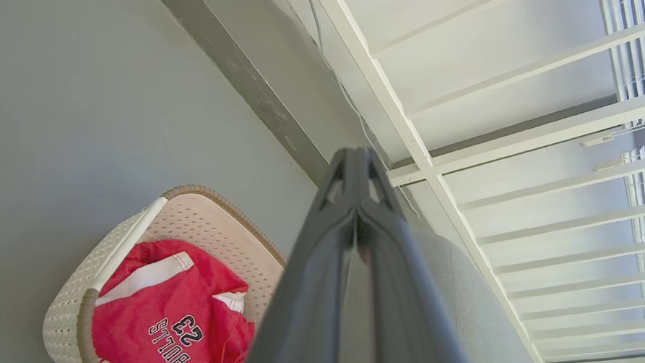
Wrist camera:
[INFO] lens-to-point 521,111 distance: 1074mm.
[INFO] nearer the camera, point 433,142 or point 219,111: Point 219,111.
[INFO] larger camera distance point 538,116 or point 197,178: Point 538,116.
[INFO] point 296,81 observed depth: 850mm.
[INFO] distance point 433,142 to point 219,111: 786mm.
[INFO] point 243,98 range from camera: 778mm.
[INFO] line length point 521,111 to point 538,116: 58mm.
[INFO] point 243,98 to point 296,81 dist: 145mm.
